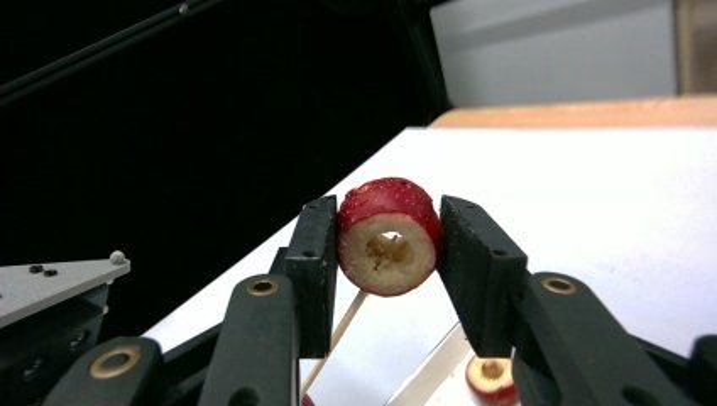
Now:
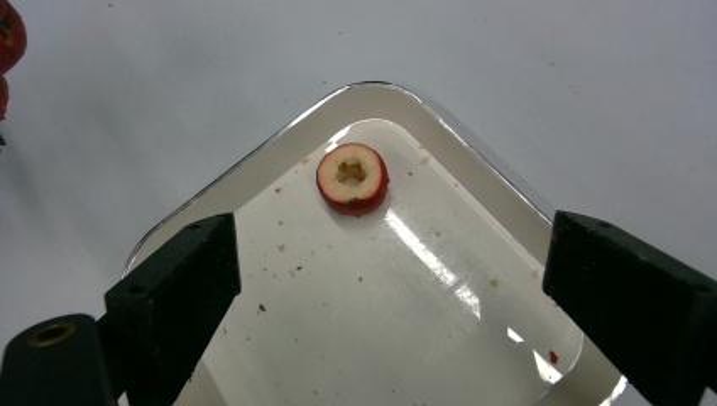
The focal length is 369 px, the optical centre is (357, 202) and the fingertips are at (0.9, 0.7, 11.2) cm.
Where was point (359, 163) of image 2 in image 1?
[494, 364]
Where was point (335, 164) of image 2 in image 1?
[478, 366]
